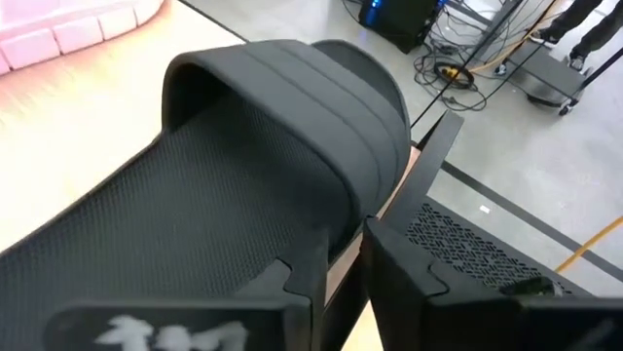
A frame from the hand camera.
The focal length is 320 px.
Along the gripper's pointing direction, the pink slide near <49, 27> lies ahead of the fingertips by 8.4 cm.
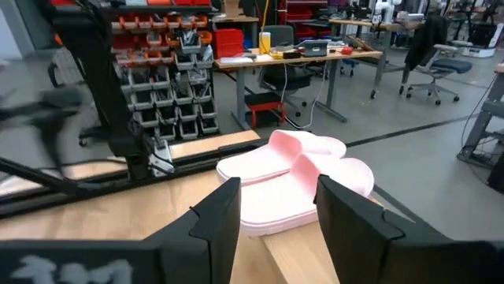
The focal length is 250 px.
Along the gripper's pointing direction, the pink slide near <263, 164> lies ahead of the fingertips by 29.6 cm.
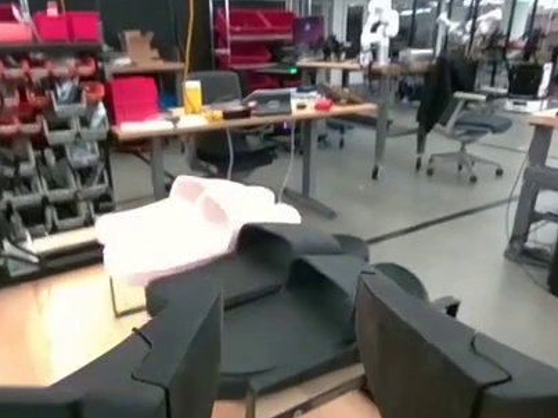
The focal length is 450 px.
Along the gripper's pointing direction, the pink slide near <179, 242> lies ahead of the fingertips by 36.1 cm.
